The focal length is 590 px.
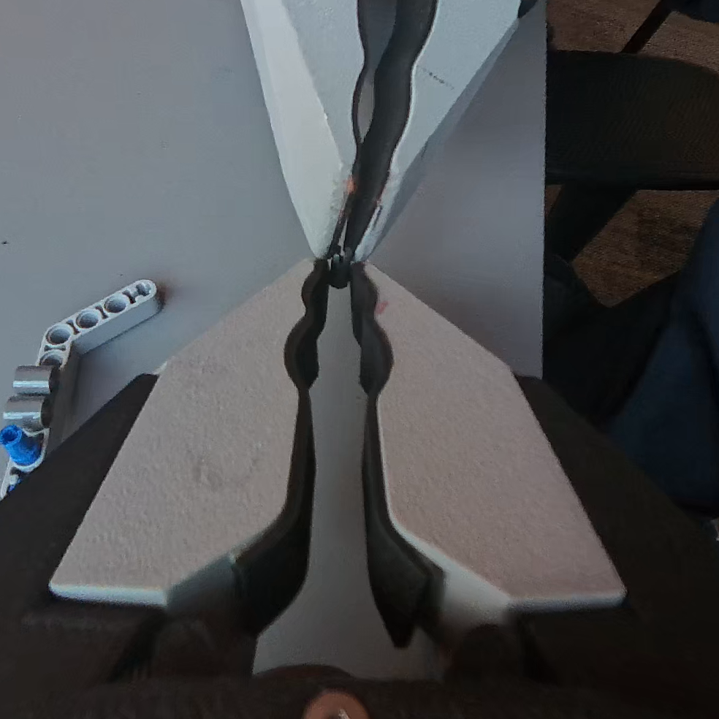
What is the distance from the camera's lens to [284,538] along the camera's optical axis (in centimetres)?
7.2

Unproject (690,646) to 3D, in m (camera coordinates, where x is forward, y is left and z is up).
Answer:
(0.063, -0.033, -0.029)

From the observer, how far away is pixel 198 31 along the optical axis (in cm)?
20.5

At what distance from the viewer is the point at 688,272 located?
283 mm

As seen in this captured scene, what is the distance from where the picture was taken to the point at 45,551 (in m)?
0.069

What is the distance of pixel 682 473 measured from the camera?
0.802 ft

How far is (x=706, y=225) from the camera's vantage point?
11.35 inches

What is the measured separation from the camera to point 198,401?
0.296 feet

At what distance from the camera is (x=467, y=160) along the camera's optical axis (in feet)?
0.698

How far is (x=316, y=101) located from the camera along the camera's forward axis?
116 mm
